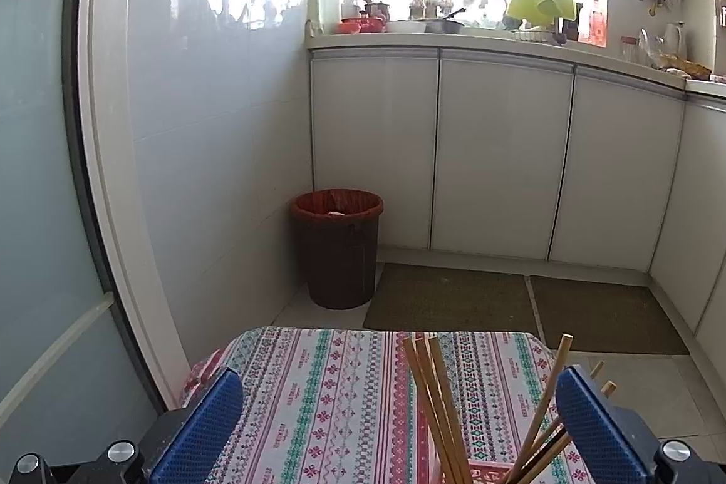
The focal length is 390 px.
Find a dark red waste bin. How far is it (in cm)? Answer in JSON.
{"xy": [337, 245], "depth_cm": 101.6}
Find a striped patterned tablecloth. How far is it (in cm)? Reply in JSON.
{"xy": [301, 456], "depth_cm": 39.8}
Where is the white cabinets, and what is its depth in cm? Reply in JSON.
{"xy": [501, 162], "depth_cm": 110.8}
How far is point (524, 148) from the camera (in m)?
1.075
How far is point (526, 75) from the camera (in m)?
0.975
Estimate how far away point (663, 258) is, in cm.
108.5
